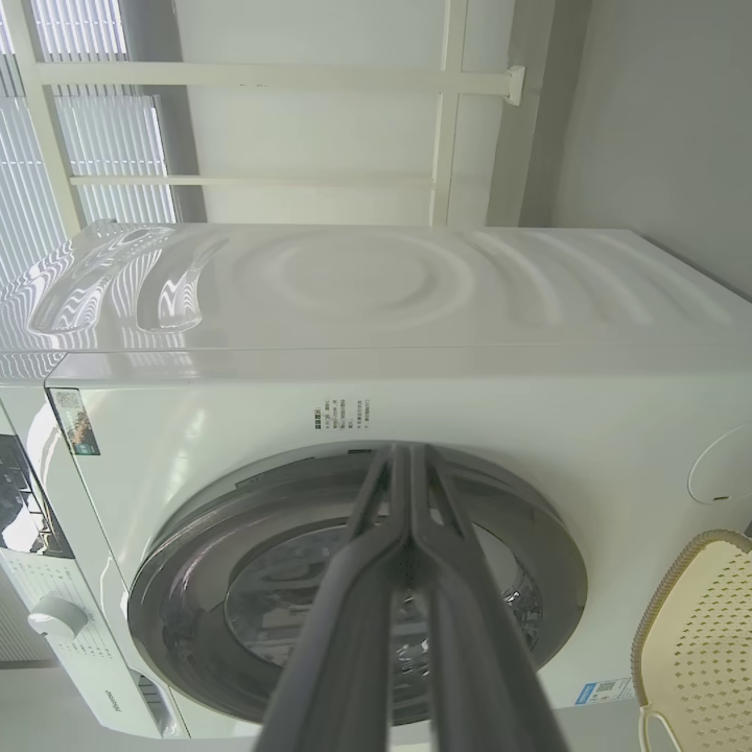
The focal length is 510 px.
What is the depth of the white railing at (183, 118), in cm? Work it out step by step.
Physical size ≈ 92.2 cm
Edge pixels: (30, 118), (456, 118)
Apparent size = 456 - 30 = 426 px
Distance = focal length * physical size / apparent size = 510 * 92.2 / 426 = 110.4 cm
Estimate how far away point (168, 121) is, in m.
1.235
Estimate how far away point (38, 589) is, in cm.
53.9
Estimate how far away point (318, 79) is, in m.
1.108
